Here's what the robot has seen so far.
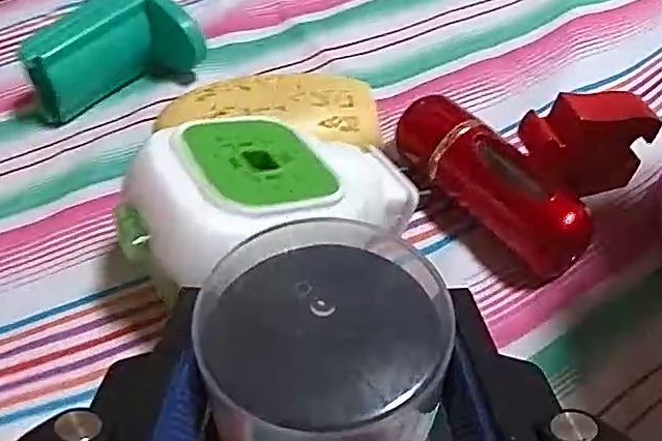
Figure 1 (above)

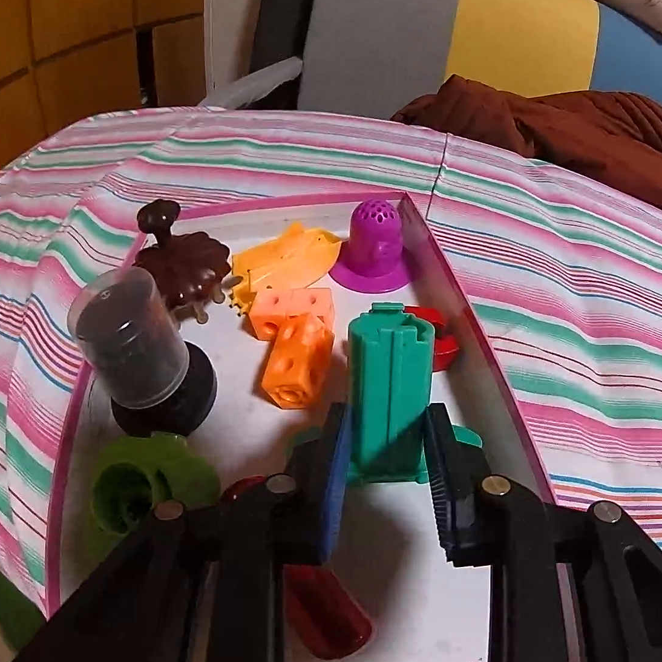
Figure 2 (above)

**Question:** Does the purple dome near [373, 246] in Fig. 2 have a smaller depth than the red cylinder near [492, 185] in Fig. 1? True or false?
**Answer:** False

